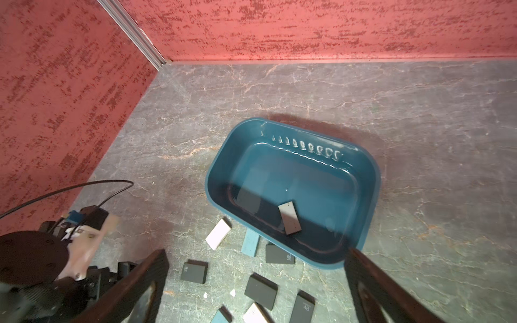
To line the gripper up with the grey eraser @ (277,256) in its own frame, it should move 1.3 in to the right and 6.4 in down.
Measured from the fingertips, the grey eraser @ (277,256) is 8.2 in away.
